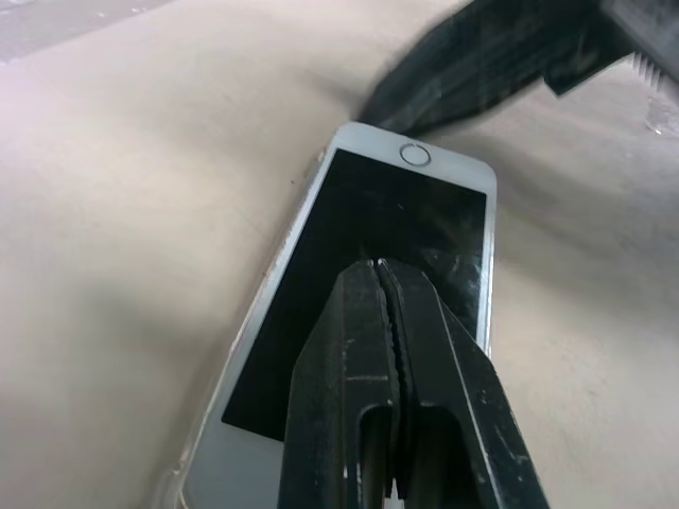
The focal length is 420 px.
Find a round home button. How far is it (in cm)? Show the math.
Pixel: (414, 154)
Opposite edges: (401, 147), (429, 162)
Size in pixels = √((429 - 401)² + (162 - 147)²) = 32 px
Physical size ≈ 1.0 cm
Distance from the camera = focal length × physical size / size in pixels = 420 × 1.0 / 32 = 13.1 cm
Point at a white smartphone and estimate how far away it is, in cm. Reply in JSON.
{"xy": [389, 195], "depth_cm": 12.5}
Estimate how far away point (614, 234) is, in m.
0.15
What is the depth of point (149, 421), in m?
0.09
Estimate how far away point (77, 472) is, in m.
0.08
